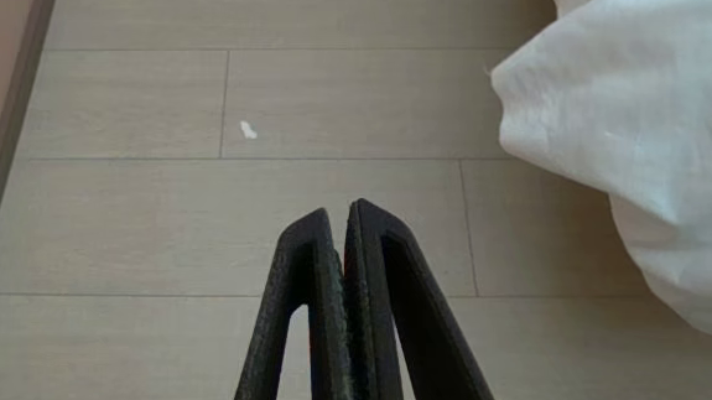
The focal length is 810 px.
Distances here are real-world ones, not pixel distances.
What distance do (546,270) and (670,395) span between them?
0.591 ft

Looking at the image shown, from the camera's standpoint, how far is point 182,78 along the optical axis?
1086 millimetres

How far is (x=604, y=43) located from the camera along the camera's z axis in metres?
0.559

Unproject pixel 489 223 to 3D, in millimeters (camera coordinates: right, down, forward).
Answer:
(152, 29, 959)

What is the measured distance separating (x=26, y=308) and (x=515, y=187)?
1.908 ft

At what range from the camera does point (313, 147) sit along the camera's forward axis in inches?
40.34

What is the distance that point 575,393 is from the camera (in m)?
0.828

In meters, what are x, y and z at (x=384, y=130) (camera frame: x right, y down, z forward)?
(0.034, -0.086, 1.048)

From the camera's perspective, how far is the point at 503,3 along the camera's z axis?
3.954ft

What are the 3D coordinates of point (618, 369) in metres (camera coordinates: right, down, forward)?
(0.266, 0.174, 0.848)

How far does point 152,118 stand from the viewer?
3.399 feet

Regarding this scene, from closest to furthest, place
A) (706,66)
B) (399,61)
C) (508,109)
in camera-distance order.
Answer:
(706,66) → (508,109) → (399,61)

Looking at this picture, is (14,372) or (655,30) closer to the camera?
(655,30)

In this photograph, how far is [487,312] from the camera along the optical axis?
883 millimetres

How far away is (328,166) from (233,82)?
0.191 metres

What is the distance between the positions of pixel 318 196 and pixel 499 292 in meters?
0.241

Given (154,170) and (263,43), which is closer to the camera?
(154,170)

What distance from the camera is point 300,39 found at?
114.5cm

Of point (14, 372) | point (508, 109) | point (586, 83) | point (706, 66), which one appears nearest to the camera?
point (706, 66)

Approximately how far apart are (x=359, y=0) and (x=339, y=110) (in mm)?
221

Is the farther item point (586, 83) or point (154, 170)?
point (154, 170)

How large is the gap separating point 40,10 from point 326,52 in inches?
15.53

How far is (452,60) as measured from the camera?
1.130 metres
